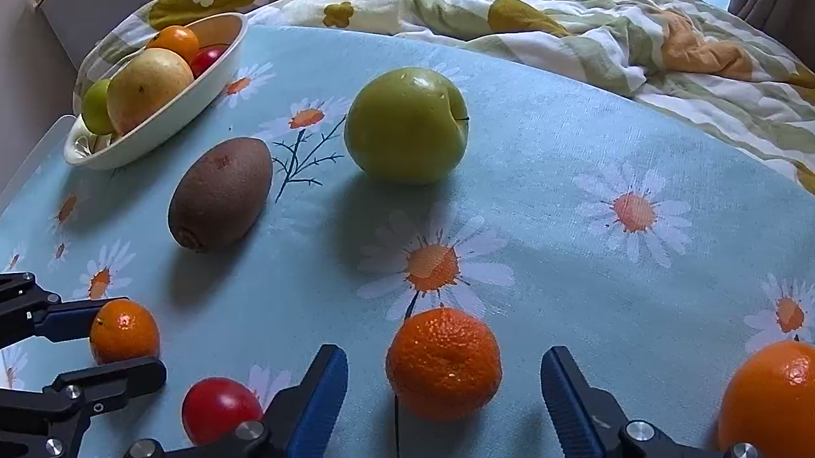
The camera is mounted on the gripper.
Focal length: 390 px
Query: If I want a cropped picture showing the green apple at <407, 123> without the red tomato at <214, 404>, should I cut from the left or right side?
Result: left
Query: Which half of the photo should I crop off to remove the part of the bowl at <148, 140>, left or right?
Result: left
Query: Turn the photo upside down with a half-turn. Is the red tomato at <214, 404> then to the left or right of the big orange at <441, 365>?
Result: right
